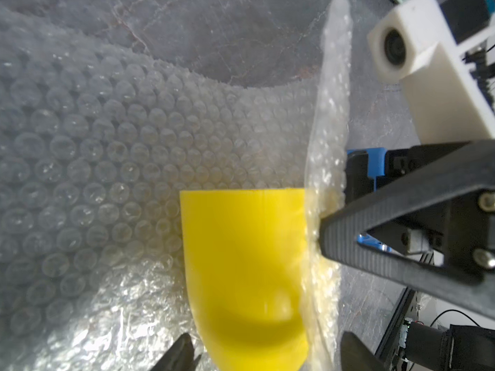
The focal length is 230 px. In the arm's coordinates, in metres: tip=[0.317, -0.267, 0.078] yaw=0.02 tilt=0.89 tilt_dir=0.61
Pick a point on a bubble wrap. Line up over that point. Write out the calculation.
Bubble wrap: pixel (76, 130)
Where the gripper would land: (266, 338)
Error right in the picture ≈ -0.050 m
Error up in the picture ≈ 0.082 m
Picture right, in the arm's axes = (cos(yaw), sin(yaw)) = (cos(0.02), sin(0.02)) = (1.000, 0.020)
Picture up, in the arm's axes = (-sin(yaw), cos(yaw)) = (-0.020, 1.000)
Move = error right · picture right + error up · picture up = -0.050 · (1.000, 0.020) + 0.082 · (-0.020, 1.000) = (-0.052, 0.081) m
New position = tip + move = (0.317, -0.267) + (-0.052, 0.081) = (0.265, -0.186) m
Distance to move = √((-0.052)² + 0.081²) = 0.096 m
Lined up already (within 0.02 m)? 0.096 ≥ 0.02, so no
